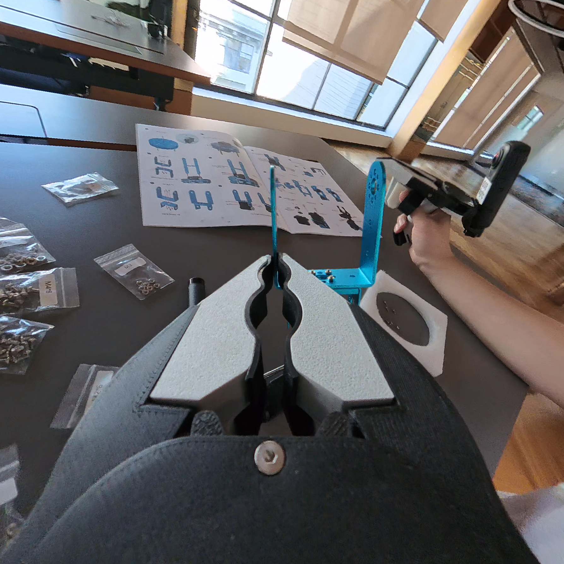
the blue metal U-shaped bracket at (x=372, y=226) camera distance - 0.138 metres
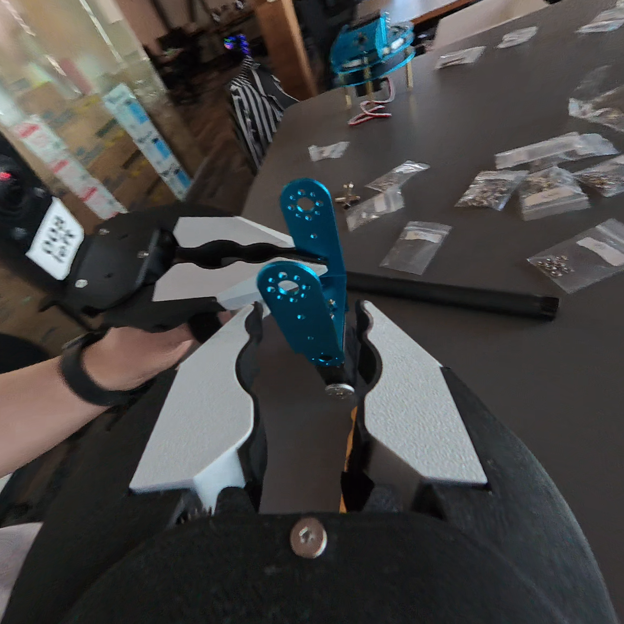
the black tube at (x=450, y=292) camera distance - 0.215 metres
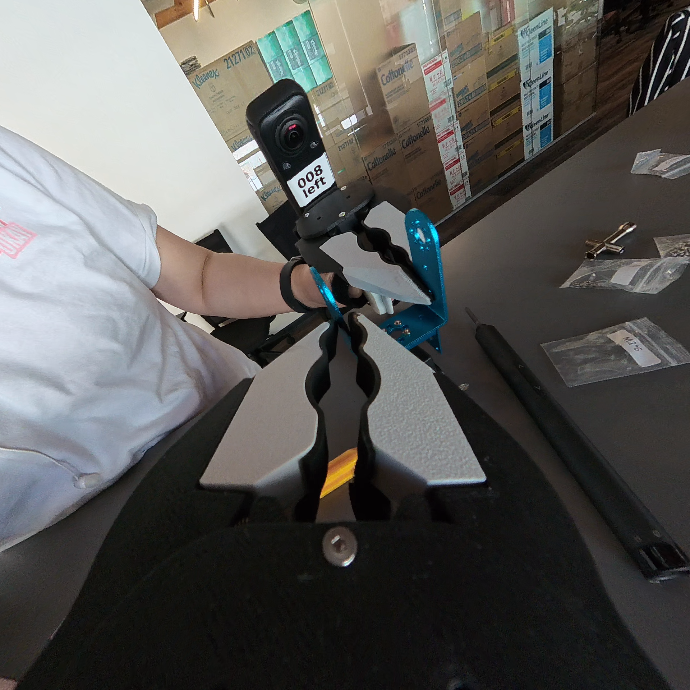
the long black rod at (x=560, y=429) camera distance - 0.154 metres
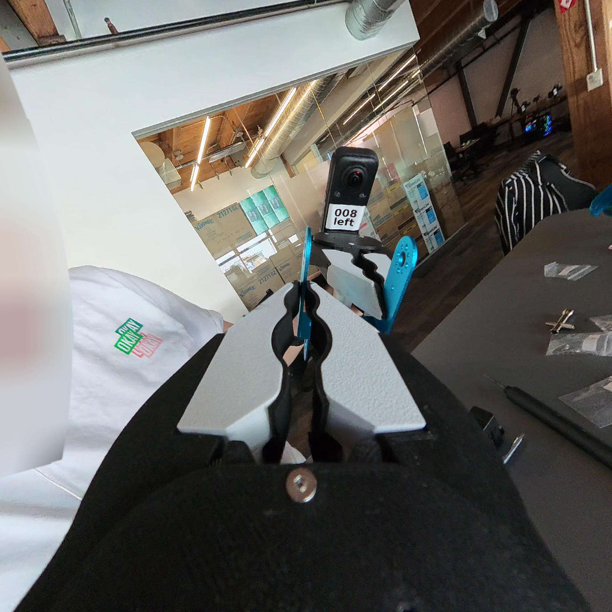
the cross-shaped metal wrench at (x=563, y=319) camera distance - 0.333 metres
